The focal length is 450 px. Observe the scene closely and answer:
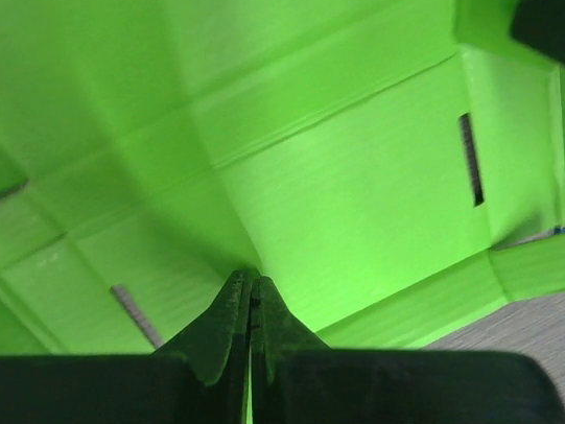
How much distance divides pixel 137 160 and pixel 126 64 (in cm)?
2.5

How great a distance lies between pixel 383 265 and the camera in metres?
0.164

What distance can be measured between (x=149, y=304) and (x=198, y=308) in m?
0.016

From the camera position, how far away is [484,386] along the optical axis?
0.106 ft

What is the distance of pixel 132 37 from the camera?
11.0 cm

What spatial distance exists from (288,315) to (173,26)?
76 mm

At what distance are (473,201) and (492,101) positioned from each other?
34 mm

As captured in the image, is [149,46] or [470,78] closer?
[149,46]

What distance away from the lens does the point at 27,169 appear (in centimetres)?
11.5

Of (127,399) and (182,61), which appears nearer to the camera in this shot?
(127,399)

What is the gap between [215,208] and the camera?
0.446 ft

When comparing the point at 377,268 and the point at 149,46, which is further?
the point at 377,268

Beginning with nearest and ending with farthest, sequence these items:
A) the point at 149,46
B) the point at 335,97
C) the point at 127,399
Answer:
the point at 127,399, the point at 149,46, the point at 335,97

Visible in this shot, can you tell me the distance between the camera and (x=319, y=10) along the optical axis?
0.395 feet

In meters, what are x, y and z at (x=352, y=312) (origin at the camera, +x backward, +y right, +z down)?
(-0.169, 0.026, 0.038)

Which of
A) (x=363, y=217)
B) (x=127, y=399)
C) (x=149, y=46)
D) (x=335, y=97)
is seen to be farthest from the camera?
(x=363, y=217)

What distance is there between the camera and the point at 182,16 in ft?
0.366

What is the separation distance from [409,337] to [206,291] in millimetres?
80

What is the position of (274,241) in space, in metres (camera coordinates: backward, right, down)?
(-0.147, -0.003, 0.010)

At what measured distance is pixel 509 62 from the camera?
14.3 cm

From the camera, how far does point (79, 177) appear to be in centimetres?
12.0

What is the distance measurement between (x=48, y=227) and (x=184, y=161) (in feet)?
0.140

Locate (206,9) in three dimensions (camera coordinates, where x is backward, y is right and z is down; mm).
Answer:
(-112, -19, -50)
